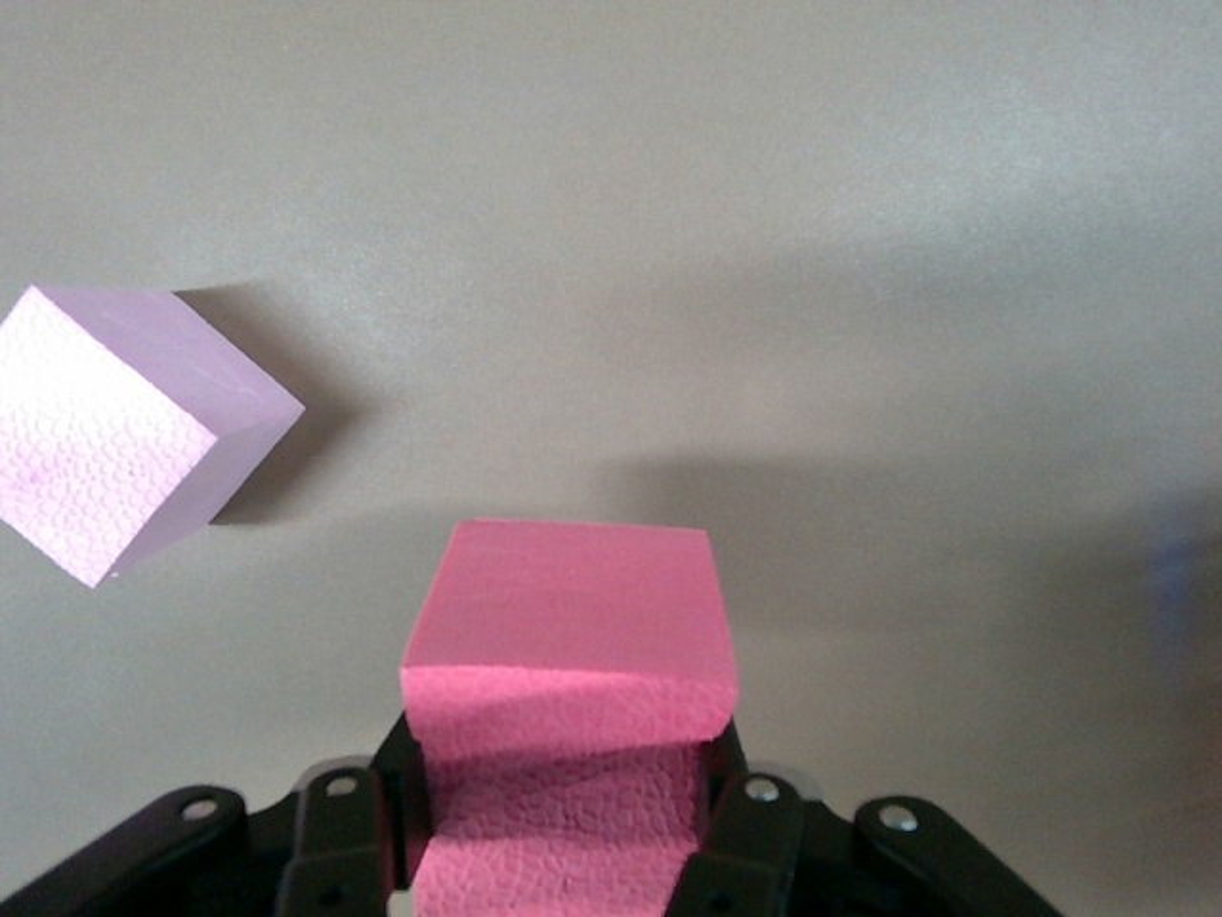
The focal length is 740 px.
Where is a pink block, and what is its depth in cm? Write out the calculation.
Pixel: (138, 419)
Opposite edges: (15, 526), (195, 315)
Apparent span = sqrt((195 - 15)**2 + (526 - 315)**2) = 277 px
True span ~ 8.0 cm
Distance from the camera = focal length * true span / apparent span = 740 * 8.0 / 277 = 21.4 cm
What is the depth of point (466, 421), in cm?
26.0
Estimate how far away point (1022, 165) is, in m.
0.242
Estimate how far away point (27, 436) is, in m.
0.197
